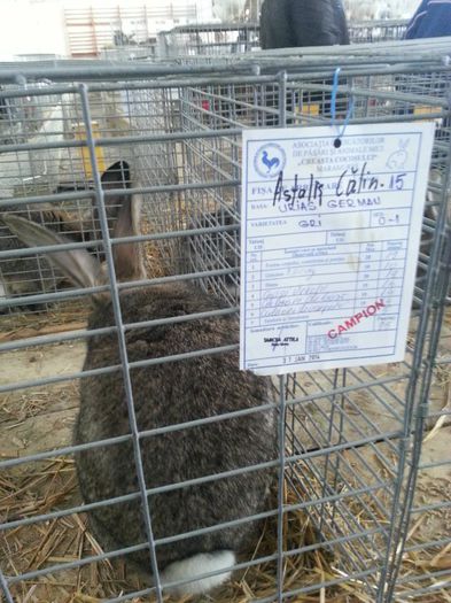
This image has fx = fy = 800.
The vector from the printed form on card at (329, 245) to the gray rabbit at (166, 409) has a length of 29.5 centimetres.
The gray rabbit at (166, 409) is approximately 22.5 centimetres in width.
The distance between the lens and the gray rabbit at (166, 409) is 88.2 centimetres.
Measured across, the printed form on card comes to 15.2 centimetres.
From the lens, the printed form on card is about 69.4 centimetres away.
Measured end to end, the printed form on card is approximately 21.5 centimetres.
